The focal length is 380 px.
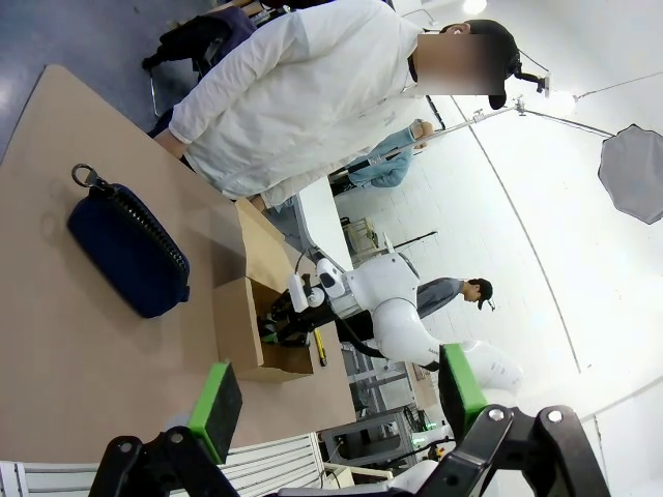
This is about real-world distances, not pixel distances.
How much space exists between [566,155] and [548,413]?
516.0 centimetres

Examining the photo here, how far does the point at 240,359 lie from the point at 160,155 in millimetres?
443

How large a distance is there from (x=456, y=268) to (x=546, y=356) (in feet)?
4.948

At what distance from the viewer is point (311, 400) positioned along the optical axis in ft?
3.151

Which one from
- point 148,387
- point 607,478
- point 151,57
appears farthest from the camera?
point 607,478

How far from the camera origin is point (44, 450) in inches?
11.04

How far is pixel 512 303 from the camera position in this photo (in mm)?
3953

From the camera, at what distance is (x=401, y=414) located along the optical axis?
2397mm

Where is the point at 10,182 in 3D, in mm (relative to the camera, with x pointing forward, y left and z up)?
(346, 411, 91)

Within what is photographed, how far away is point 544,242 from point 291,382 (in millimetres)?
4085

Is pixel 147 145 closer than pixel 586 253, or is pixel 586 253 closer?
pixel 147 145

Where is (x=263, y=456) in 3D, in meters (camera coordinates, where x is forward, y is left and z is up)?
(0.864, 0.179, -0.523)

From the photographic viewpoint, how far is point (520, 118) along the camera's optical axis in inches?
176.94

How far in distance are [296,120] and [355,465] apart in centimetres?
248.1

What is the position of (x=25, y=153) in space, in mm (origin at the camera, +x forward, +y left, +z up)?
(376, 420, 137)

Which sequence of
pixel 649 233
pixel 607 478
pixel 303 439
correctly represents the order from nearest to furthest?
1. pixel 303 439
2. pixel 607 478
3. pixel 649 233

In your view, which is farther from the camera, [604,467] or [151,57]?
[604,467]

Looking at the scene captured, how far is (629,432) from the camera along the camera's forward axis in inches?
111.10

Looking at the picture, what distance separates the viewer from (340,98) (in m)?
0.799

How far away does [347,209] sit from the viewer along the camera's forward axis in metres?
5.072

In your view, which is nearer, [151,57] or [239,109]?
[239,109]

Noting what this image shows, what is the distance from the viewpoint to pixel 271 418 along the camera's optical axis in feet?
2.474

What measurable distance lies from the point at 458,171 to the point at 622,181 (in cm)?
294.2
